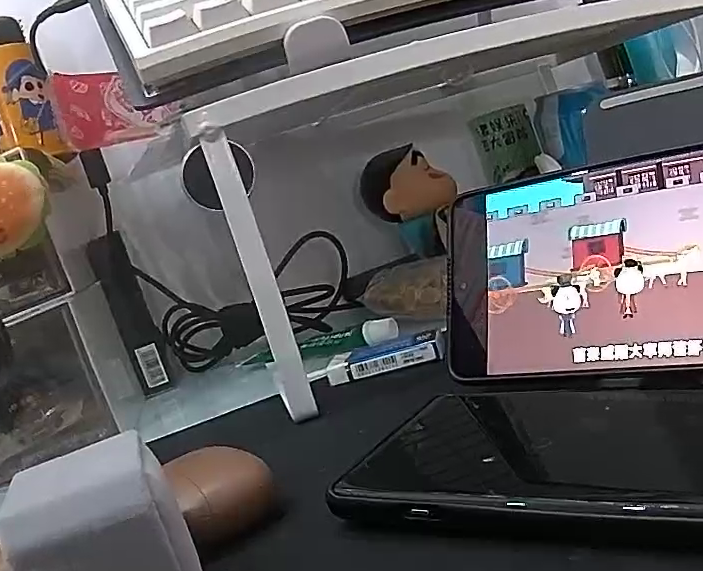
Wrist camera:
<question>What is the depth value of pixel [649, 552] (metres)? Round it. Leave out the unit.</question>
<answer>0.16</answer>
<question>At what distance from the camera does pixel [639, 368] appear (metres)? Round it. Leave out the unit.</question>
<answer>0.24</answer>
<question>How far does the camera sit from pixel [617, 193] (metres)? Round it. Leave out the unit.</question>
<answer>0.25</answer>
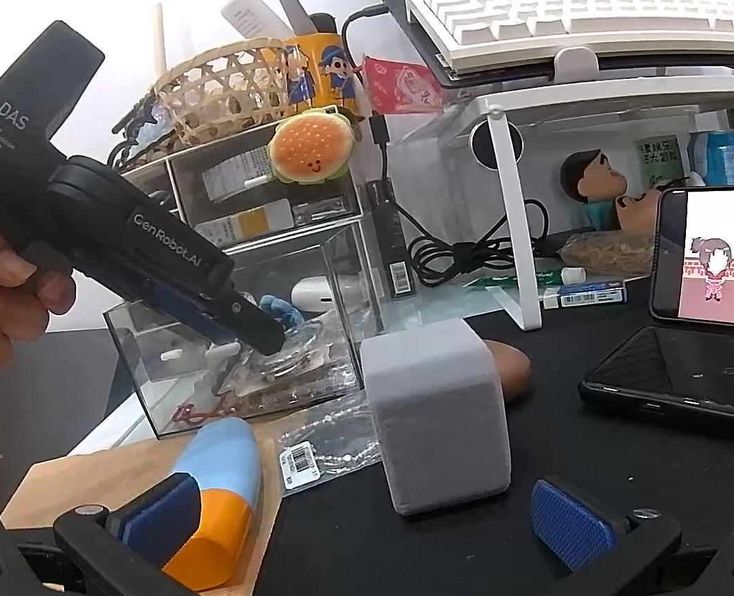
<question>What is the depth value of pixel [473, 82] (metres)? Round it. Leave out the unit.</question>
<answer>0.29</answer>
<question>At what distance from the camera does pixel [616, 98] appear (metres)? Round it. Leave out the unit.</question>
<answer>0.30</answer>
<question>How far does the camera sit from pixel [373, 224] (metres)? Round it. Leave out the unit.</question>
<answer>0.48</answer>
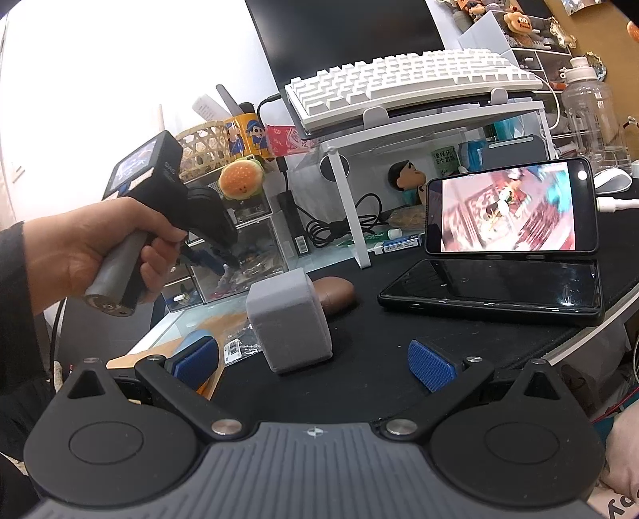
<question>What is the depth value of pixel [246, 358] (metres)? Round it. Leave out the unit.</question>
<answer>0.22</answer>
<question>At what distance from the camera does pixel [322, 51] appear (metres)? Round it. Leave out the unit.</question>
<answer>0.44</answer>
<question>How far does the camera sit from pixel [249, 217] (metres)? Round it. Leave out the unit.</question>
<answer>0.42</answer>
